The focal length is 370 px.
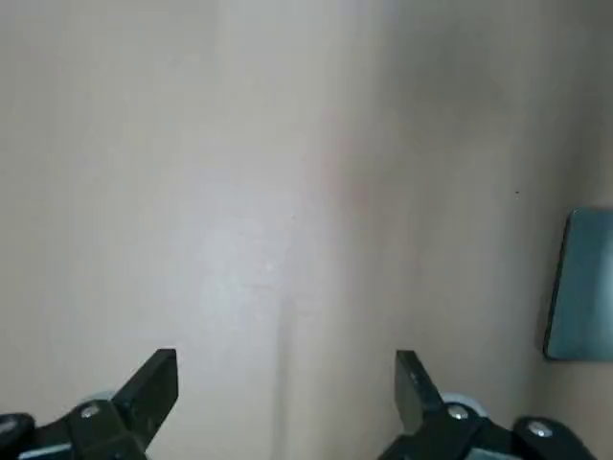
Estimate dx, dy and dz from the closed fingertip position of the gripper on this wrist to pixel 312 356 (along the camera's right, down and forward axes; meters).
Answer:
(0.015, 0.122, 0.374)

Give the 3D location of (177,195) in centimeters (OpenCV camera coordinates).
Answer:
(-17.5, -5.4, 49.8)

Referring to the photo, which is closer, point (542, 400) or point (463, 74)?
point (463, 74)

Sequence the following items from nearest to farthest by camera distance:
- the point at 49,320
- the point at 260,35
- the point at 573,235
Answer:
the point at 260,35 → the point at 573,235 → the point at 49,320

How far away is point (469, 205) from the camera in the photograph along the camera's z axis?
49.4cm

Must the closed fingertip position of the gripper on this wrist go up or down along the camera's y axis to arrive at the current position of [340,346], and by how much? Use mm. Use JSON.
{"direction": "down", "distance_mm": 107}

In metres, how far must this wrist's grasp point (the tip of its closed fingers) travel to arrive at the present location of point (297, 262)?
0.354

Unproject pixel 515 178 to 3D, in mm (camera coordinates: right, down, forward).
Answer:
(274, -75, 487)

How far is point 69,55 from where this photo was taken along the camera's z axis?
1.547 feet

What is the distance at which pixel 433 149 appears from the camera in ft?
1.583

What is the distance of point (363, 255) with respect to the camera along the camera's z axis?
50.7 cm

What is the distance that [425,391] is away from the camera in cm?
10.9

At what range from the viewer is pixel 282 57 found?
467mm

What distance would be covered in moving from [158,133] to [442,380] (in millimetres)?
521

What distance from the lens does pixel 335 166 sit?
0.488 metres

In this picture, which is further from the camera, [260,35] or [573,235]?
[573,235]

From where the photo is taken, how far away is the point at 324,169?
0.489 m

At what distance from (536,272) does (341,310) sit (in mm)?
274

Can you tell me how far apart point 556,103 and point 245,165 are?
408 mm

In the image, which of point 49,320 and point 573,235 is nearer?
point 573,235

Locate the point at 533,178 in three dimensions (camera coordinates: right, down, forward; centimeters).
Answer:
(29.8, -7.5, 48.7)

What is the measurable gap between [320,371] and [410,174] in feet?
0.992

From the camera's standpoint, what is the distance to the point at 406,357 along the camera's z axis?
131mm

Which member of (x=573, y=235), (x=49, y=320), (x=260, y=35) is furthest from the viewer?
(x=49, y=320)

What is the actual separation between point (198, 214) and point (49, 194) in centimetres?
21.0

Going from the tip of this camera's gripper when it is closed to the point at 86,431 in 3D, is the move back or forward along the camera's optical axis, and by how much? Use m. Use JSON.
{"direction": "back", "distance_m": 0.067}

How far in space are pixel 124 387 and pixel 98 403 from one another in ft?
0.036
